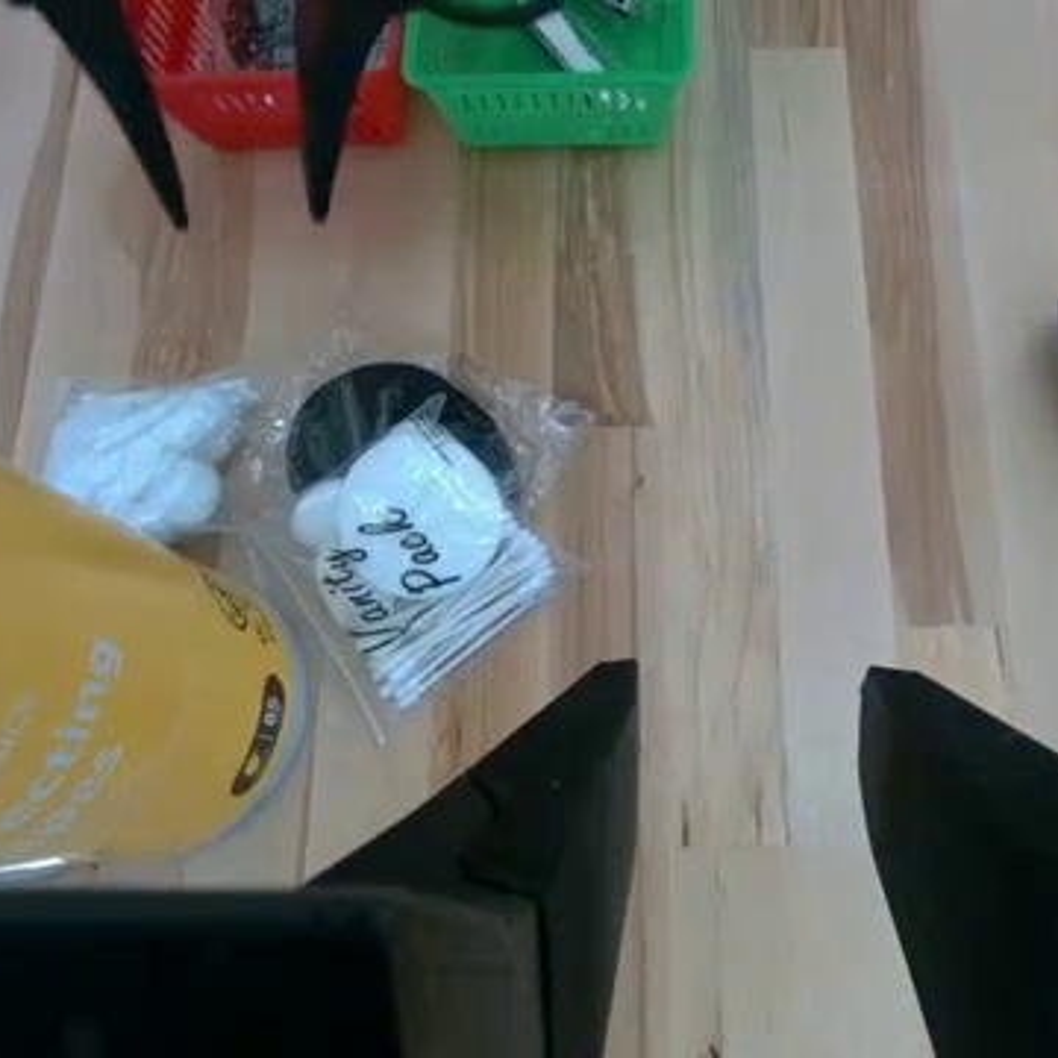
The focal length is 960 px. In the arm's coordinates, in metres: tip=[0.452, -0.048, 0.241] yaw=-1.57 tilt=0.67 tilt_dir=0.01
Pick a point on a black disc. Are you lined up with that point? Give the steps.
Black disc: pixel (354, 409)
Where the gripper would land if lowered vertically: (692, 794)
Offset right in the image ≈ -0.135 m
Offset up in the image ≈ 0.148 m
Image right, in the arm's axes = (cos(yaw), sin(yaw)) = (cos(-1.57), sin(-1.57)) = (0.001, -1.000)
Image up, in the arm's axes = (-sin(yaw), cos(yaw)) = (1.000, 0.001)
Move = offset right · image right + offset up · image up = -0.135 · (0.001, -1.000) + 0.148 · (1.000, 0.001) = (0.148, 0.135) m
Goal = tip + move = (0.452, -0.048) + (0.148, 0.135) = (0.600, 0.087) m
Distance to move = √(0.148² + 0.135²) = 0.200 m
Lined up (within 0.02 m)? 0.200 ≥ 0.02, so no
